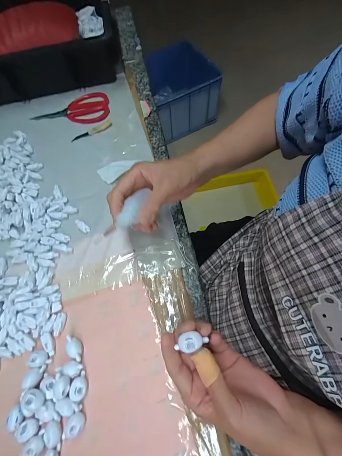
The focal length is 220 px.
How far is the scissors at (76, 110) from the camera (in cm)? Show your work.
Edge pixels: (31, 120), (106, 94)
Real size across the view ~ 16.6 cm
Apparent size = sqrt((106 - 31)**2 + (120 - 94)**2) = 79 px
Depth = focal length * real size / apparent size = 220 * 16.6 / 79 = 46.2 cm
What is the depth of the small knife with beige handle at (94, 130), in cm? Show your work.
Edge pixels: (71, 142), (111, 122)
Real size across the view ~ 8.8 cm
Apparent size = sqrt((111 - 71)**2 + (142 - 122)**2) = 45 px
Depth = focal length * real size / apparent size = 220 * 8.8 / 45 = 43.0 cm
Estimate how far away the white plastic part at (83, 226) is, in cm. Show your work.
Edge pixels: (75, 220), (89, 232)
Real size across the view ~ 3.0 cm
Apparent size = sqrt((89 - 75)**2 + (232 - 220)**2) = 18 px
Depth = focal length * real size / apparent size = 220 * 3.0 / 18 = 36.7 cm
